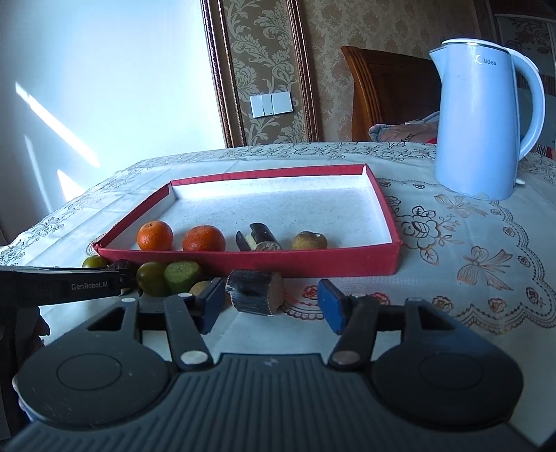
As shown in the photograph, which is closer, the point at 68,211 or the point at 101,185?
the point at 68,211

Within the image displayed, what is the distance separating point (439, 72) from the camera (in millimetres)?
288

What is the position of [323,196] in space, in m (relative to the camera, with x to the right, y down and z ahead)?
(0.072, -0.032, 0.345)

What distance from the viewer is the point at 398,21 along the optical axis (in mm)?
1072

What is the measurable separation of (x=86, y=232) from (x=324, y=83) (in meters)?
1.130

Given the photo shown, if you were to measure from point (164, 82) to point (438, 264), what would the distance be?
1.034 m

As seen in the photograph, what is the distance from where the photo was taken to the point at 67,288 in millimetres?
123

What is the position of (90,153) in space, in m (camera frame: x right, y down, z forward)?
(-0.737, -0.273, 0.853)

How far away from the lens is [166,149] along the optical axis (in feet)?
3.169

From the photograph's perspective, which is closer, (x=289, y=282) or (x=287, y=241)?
(x=289, y=282)

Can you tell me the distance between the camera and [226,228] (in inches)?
12.41

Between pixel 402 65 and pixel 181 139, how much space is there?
1.236m

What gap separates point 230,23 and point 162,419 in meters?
1.108

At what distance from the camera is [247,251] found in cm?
22.4

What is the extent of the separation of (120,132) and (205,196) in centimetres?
74.9

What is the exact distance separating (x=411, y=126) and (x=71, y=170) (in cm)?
152.6

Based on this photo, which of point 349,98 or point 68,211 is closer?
point 68,211

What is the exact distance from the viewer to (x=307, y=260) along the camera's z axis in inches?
8.08

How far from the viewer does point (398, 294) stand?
181 millimetres

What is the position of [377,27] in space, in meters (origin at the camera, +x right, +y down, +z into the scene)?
(0.595, -1.070, 1.051)

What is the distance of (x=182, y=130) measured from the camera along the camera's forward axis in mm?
950

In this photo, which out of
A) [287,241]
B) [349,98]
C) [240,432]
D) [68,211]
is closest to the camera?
[240,432]

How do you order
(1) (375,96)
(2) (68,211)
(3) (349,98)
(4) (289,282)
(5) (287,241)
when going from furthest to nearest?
(3) (349,98)
(1) (375,96)
(2) (68,211)
(5) (287,241)
(4) (289,282)
